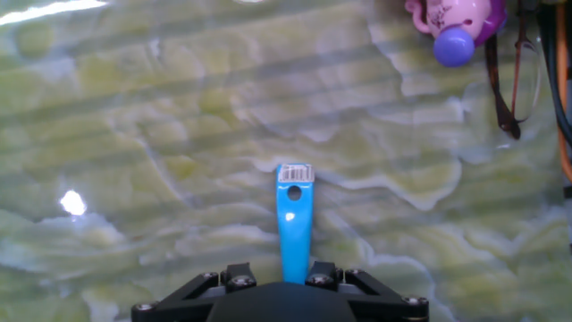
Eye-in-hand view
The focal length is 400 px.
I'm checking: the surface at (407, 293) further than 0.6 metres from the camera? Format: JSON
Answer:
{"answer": false}
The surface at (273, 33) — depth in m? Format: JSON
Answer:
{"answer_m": 0.275}
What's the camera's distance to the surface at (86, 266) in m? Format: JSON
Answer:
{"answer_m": 0.284}
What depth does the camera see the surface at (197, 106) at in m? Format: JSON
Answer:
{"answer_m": 0.278}
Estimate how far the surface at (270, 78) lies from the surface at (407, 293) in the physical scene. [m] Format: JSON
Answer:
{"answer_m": 0.176}
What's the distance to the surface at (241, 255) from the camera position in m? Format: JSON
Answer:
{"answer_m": 0.282}
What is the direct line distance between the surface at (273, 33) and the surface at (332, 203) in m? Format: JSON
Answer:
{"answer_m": 0.123}
